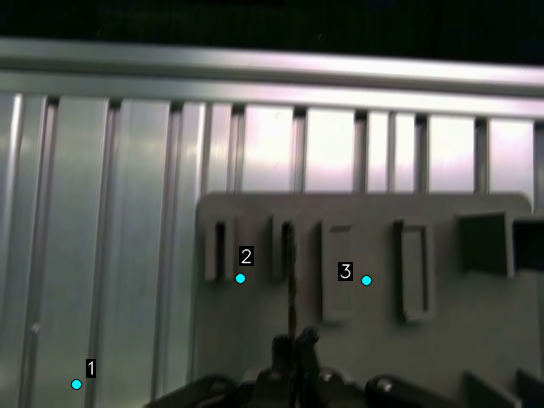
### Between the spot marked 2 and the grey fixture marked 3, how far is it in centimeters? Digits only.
7.6

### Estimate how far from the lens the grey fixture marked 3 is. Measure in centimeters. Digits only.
20.3

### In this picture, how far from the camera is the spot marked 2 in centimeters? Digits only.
20.2

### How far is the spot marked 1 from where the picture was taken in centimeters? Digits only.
20.1

